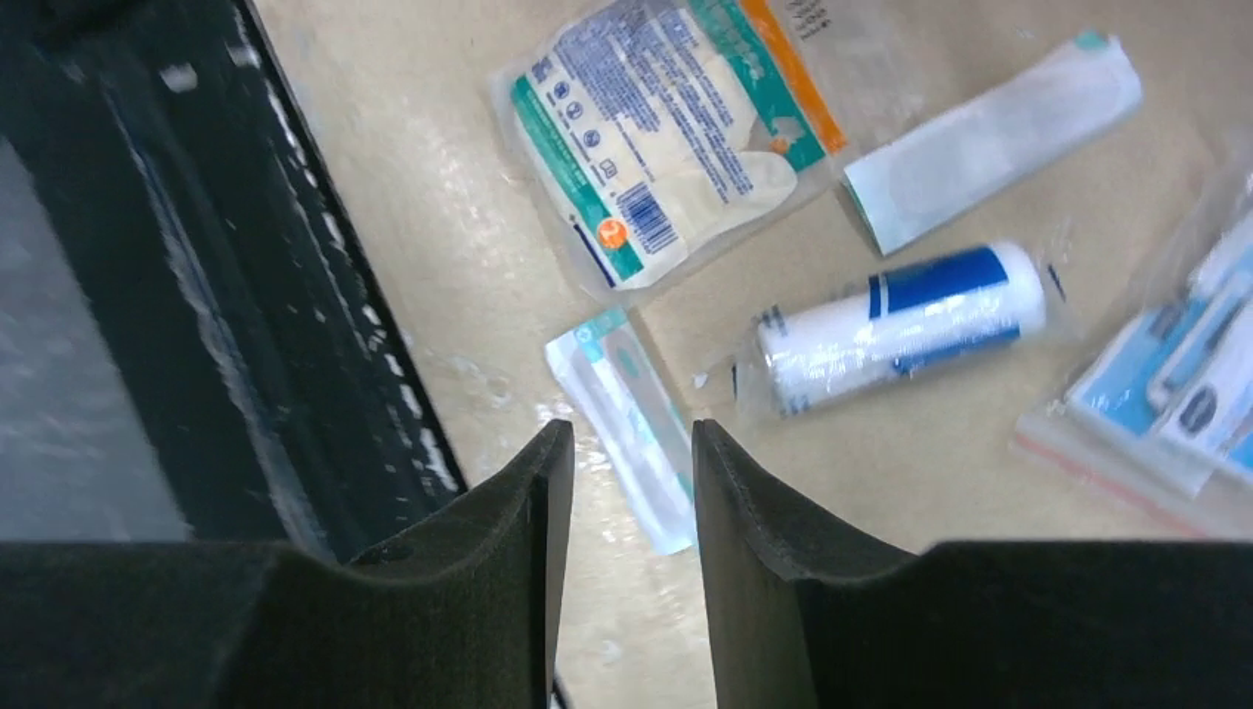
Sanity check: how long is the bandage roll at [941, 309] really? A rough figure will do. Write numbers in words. Ten centimetres.
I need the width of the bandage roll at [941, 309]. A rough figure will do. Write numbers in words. Three centimetres.
